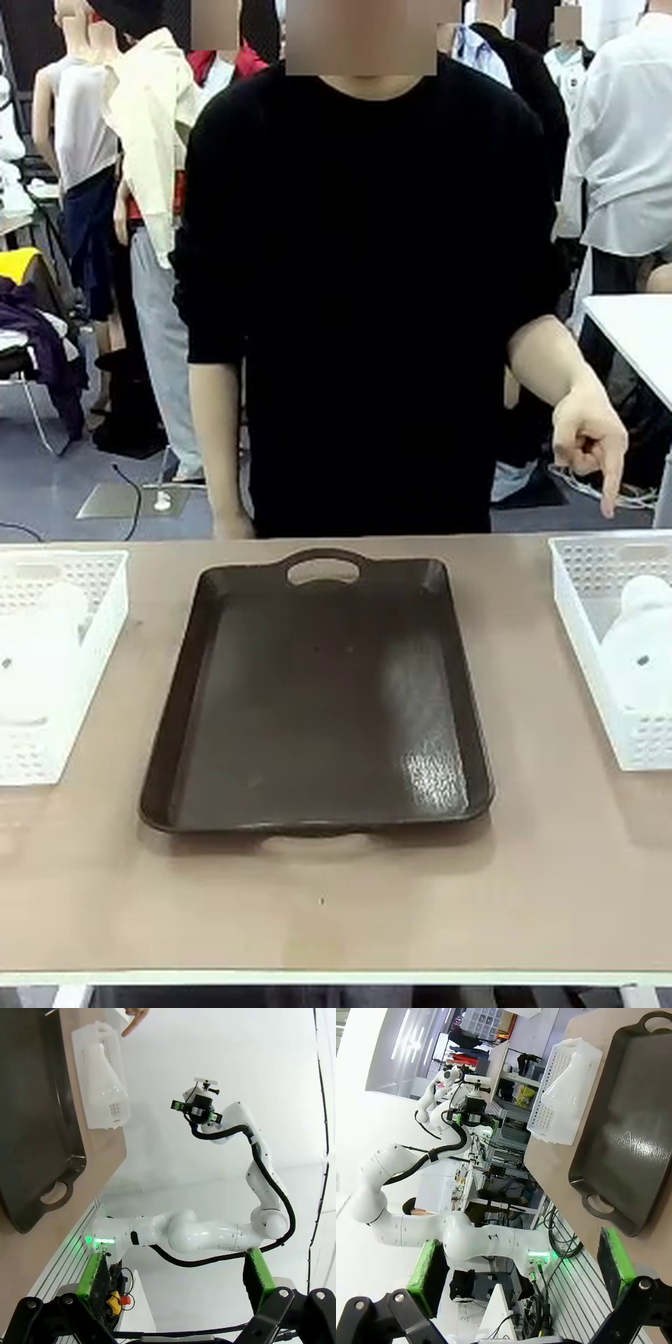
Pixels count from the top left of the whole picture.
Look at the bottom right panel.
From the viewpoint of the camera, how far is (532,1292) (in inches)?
38.39

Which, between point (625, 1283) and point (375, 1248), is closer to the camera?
point (625, 1283)

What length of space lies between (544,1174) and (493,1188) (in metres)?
2.308

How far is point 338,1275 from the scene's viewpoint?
2.245 meters

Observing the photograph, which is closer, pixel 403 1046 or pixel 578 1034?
pixel 578 1034

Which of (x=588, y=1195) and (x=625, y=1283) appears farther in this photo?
(x=588, y=1195)

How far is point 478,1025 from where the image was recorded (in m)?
5.683

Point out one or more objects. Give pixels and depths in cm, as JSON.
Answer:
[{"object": "flask", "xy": [572, 1079], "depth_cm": 67.5}]

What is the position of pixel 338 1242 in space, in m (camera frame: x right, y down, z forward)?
(-1.812, 0.723, 2.579)

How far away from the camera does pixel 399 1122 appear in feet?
10.151

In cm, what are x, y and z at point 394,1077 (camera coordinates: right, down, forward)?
(-159.6, -141.5, 362.7)

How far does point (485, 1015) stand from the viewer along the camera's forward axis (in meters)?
5.640

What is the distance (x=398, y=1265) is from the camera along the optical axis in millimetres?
2707

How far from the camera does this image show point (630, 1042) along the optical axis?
0.522 m

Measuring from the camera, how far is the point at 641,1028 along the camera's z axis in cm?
46.2

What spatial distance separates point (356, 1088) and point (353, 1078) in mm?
139

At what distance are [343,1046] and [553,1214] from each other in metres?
3.261

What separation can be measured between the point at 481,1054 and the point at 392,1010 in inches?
63.02
